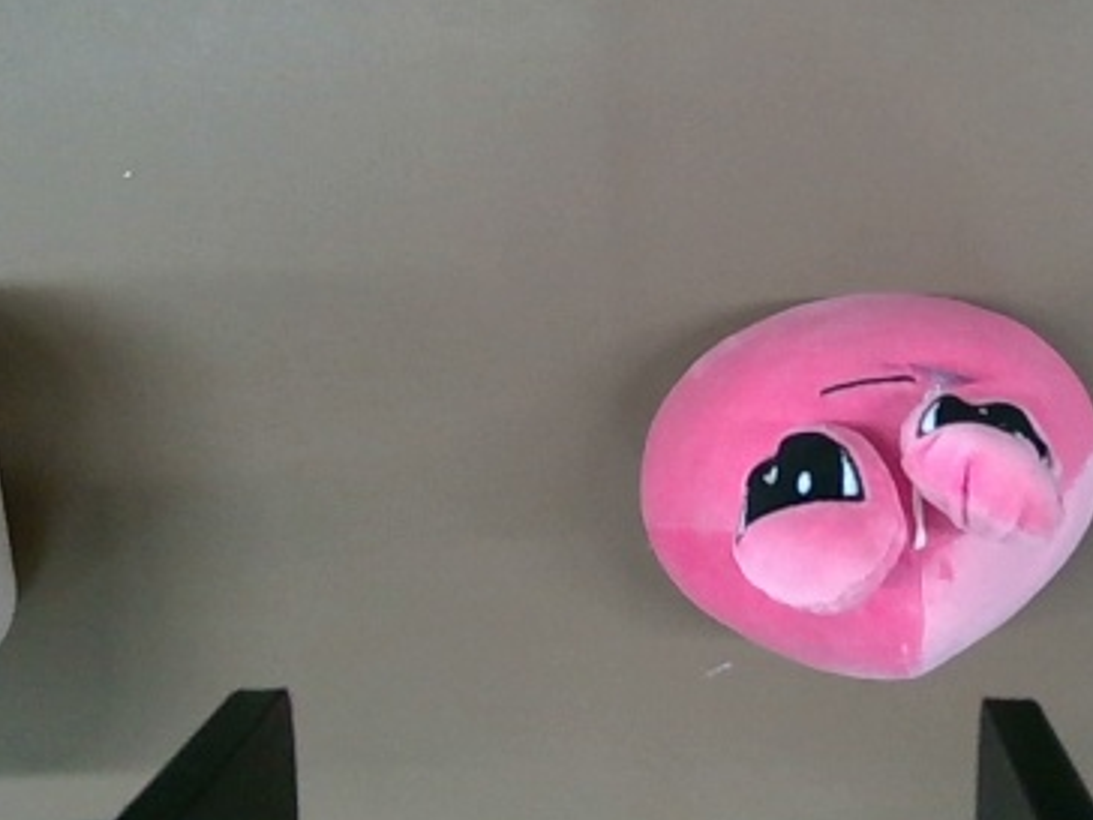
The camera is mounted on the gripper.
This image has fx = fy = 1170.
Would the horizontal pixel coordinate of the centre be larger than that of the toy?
no
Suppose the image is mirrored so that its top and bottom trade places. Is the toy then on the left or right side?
right
